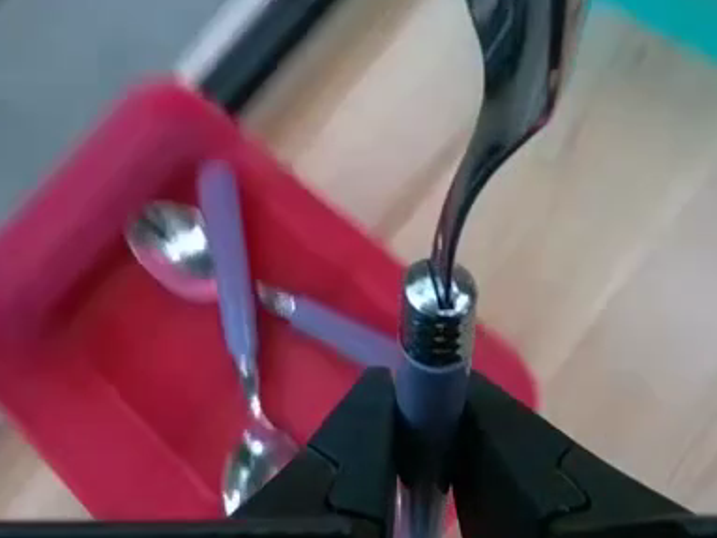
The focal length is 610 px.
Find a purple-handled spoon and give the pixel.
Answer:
(504, 79)

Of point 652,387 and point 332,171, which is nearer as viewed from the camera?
point 652,387

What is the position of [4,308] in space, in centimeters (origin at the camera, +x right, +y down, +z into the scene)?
(-13.6, 1.5, 23.4)

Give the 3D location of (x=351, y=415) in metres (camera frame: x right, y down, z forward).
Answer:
(-0.001, 0.020, 0.082)

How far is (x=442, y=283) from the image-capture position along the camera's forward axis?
75 mm

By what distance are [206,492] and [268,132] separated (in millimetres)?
163

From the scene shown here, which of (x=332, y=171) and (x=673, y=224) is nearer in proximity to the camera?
(x=673, y=224)

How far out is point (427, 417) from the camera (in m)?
0.082

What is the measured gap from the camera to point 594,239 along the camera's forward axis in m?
0.251

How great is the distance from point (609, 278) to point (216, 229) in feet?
0.536

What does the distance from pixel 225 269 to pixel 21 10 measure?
4.642 ft

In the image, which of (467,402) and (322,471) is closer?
(322,471)

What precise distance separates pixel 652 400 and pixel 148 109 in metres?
0.222

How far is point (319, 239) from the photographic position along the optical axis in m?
0.261

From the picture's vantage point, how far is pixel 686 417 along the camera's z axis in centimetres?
22.7

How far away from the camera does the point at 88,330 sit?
0.275 metres

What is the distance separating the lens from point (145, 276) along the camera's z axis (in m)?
0.278

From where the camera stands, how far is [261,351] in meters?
0.261
